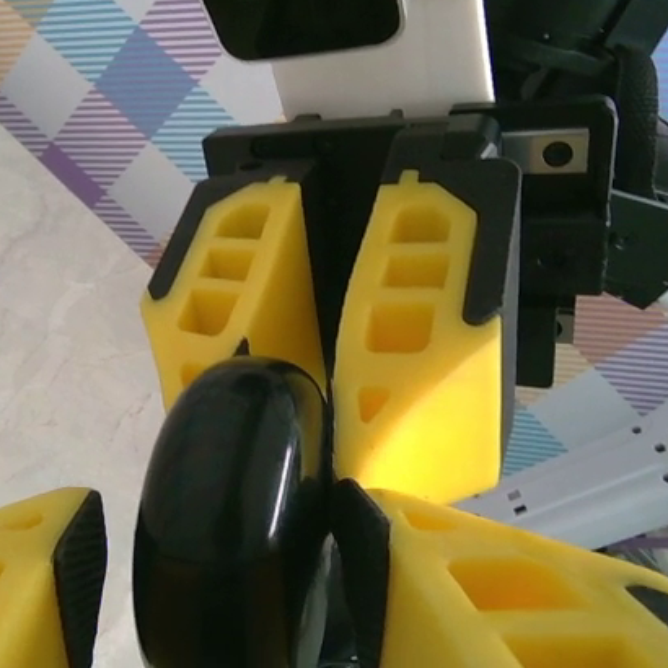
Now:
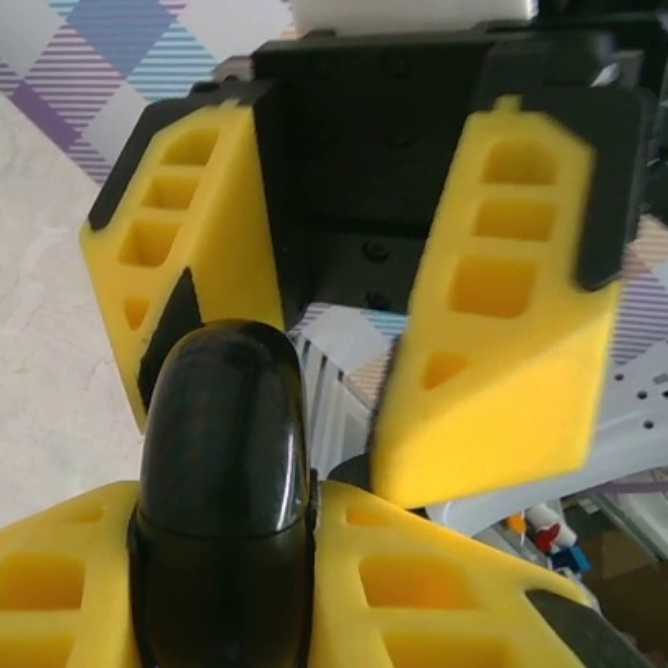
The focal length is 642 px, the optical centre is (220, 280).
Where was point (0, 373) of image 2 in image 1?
[29, 426]
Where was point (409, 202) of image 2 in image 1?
hidden
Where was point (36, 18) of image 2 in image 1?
[66, 85]
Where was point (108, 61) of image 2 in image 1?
[133, 123]
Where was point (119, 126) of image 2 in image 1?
[143, 184]
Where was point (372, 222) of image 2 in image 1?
hidden
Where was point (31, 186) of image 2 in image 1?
[60, 243]
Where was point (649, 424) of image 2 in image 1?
out of view
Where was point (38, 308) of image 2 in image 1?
[65, 362]
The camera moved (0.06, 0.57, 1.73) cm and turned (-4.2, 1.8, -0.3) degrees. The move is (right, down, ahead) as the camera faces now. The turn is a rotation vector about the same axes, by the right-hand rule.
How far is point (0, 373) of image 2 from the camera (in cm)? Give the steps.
Match in image 1: (29, 426)
Lens distortion: small
Without the rotation = (29, 426) rotated by (4.2, -1.8, 0.3) degrees = (9, 377)
Disparity in x = 9 - 0 = 9 px, too small to triangulate
Depth ≈ 45.5 cm
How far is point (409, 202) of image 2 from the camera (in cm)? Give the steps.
Match in image 1: hidden, so can't triangulate
Depth ≈ 14.8 cm
